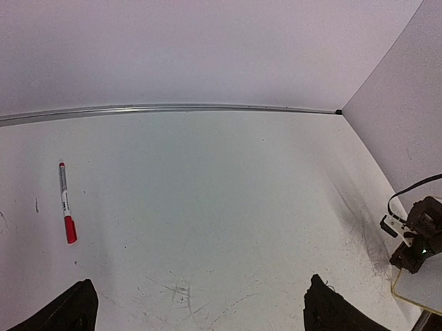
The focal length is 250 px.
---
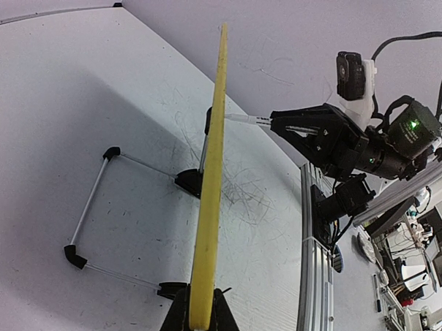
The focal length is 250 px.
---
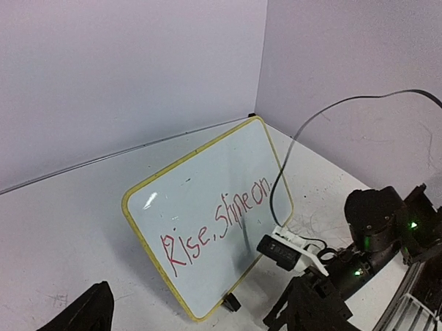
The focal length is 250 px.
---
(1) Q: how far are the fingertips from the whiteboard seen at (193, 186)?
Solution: Approximately 9.3 inches.
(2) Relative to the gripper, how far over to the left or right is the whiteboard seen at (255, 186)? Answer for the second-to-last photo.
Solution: Probably 4.1 inches right.
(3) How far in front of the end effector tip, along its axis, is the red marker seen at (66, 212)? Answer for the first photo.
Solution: Approximately 8.5 inches.
